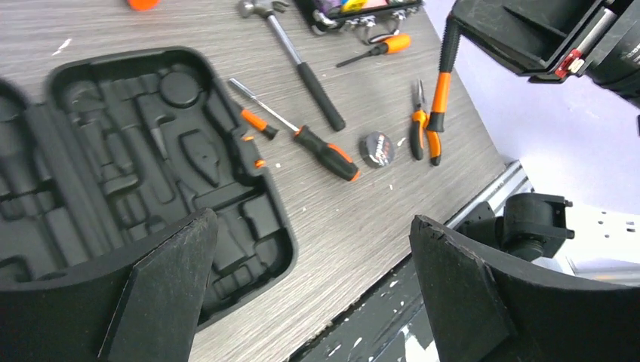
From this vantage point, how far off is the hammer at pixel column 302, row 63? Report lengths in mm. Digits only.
449
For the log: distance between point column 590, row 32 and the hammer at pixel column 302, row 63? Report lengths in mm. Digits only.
316
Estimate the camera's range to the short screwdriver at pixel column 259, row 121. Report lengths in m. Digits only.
0.387
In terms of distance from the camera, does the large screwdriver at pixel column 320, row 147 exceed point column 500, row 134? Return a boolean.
false
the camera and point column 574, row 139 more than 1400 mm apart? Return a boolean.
false
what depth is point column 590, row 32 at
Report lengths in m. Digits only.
0.220
